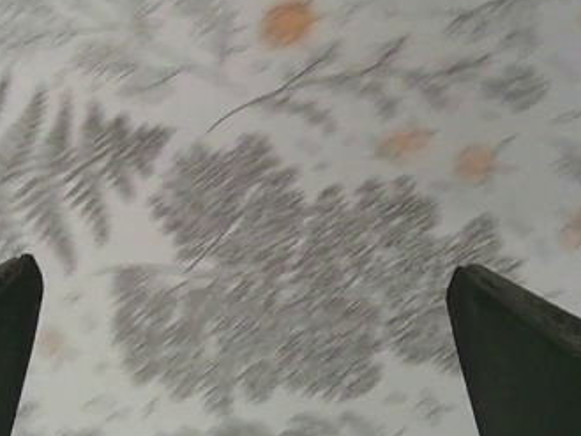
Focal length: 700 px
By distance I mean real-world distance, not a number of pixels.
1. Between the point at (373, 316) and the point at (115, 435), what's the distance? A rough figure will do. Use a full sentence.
The distance from the point at (373, 316) to the point at (115, 435) is 4 in.
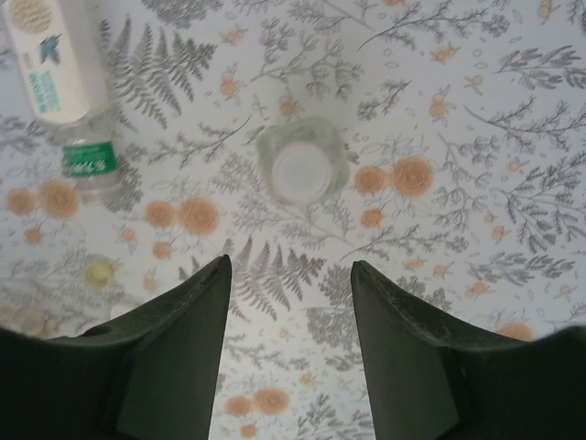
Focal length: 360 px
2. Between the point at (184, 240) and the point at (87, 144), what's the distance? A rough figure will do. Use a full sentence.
The distance from the point at (184, 240) to the point at (87, 144) is 5 in.
